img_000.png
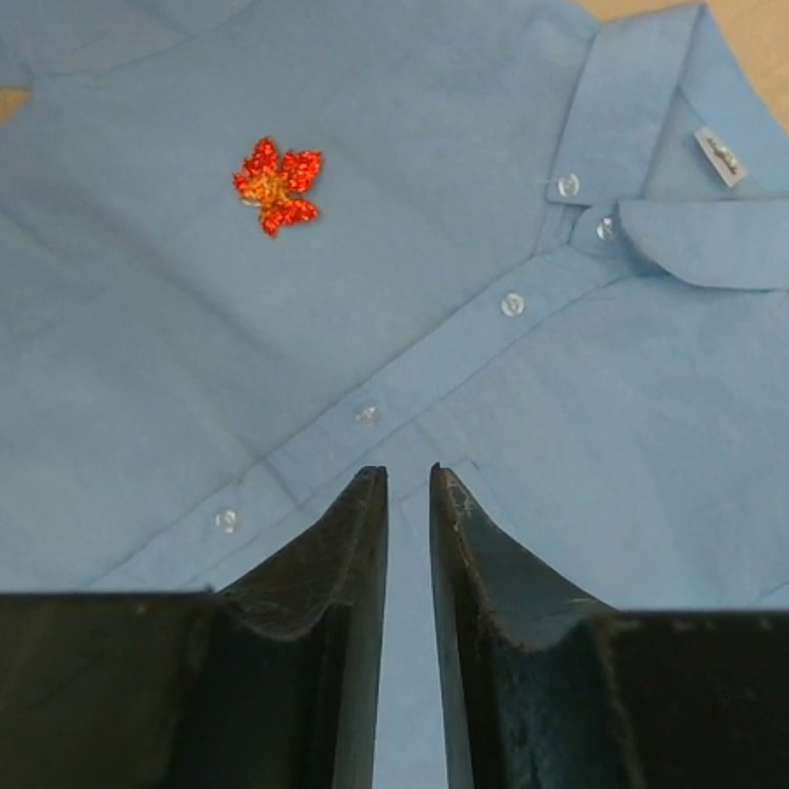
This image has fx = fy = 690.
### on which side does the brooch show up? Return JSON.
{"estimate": "left"}

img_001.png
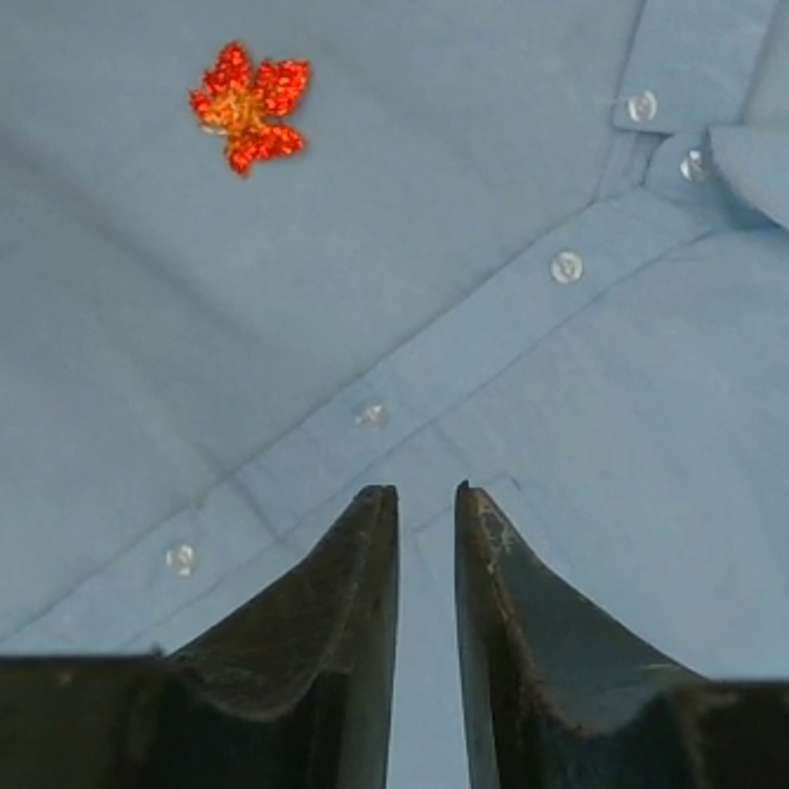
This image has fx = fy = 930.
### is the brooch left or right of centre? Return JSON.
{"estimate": "left"}

